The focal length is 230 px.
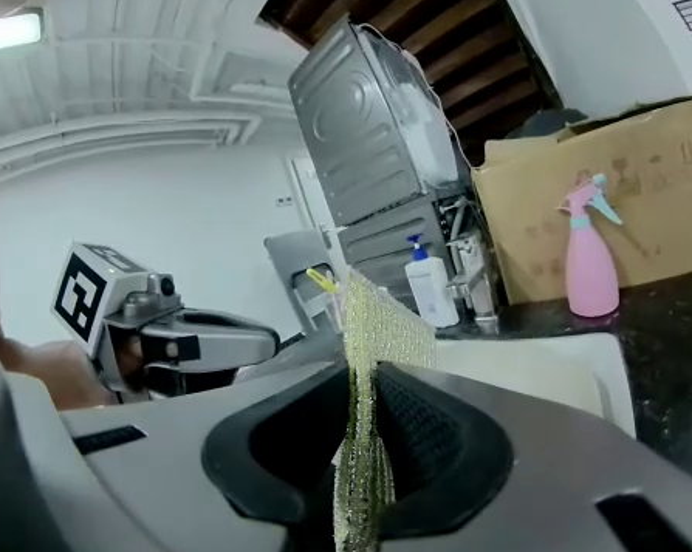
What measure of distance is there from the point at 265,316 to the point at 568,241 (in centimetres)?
229.8

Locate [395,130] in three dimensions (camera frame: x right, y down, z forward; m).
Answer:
(0.169, -0.509, 0.711)

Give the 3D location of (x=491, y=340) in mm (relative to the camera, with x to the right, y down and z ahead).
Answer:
(255, 123, 371)

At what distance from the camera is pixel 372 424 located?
108 millimetres

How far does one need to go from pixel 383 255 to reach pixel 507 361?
67.6cm

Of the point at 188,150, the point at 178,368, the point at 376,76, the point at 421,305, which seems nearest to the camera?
the point at 178,368

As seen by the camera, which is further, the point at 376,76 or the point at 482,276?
the point at 376,76

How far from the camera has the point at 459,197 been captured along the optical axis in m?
0.819

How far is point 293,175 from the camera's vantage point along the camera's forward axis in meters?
2.630

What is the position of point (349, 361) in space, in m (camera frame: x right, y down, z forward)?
(0.001, 0.041, 0.112)

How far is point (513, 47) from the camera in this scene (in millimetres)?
1002

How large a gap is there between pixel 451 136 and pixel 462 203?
37.2 centimetres

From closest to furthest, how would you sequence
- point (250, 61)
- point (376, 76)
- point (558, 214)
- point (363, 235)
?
1. point (558, 214)
2. point (376, 76)
3. point (363, 235)
4. point (250, 61)

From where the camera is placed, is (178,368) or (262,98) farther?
(262,98)

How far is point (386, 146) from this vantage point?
29.82 inches

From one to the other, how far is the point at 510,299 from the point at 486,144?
0.626 metres

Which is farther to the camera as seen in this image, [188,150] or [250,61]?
[188,150]

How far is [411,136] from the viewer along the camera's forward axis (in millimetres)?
725

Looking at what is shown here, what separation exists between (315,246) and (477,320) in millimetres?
2243

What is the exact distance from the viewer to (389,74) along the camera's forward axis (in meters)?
0.708

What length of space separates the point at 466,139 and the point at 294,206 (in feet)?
6.710

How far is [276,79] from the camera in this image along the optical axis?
67.21 inches

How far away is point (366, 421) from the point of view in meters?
0.108
